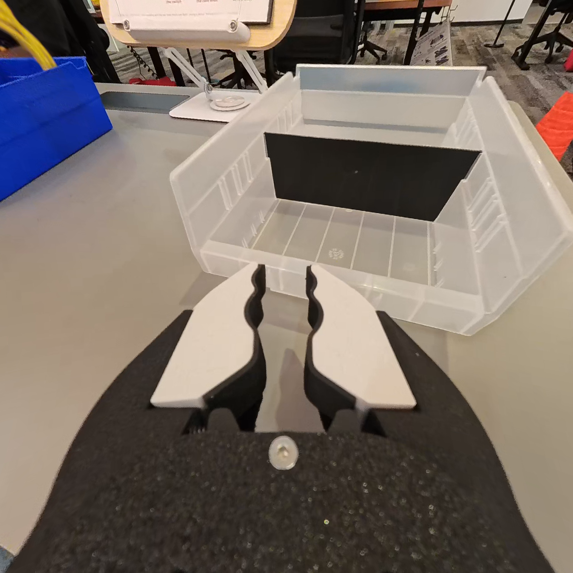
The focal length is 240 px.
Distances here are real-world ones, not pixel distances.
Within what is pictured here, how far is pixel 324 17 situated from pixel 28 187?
1.754m

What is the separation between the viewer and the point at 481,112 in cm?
22.8

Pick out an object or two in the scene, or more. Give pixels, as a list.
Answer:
- clear bin (465, 294)

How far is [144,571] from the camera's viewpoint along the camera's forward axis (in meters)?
0.036

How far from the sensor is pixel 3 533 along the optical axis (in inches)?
5.14

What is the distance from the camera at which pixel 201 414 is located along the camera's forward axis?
2.44 inches

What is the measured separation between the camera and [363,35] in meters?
3.258

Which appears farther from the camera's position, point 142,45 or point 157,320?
point 142,45

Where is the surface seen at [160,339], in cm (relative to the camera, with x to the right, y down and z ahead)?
(-4.2, 1.8, 7.9)

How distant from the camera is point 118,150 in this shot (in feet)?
1.375

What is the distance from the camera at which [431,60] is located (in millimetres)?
1677

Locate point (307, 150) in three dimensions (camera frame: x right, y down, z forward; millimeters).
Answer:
(22, -138, 244)

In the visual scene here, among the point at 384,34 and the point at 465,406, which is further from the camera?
the point at 384,34

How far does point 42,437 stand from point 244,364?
187 mm

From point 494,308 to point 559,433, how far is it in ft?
0.298

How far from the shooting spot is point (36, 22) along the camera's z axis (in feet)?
3.026

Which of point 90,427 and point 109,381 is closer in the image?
point 90,427

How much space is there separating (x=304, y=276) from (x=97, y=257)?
0.236m
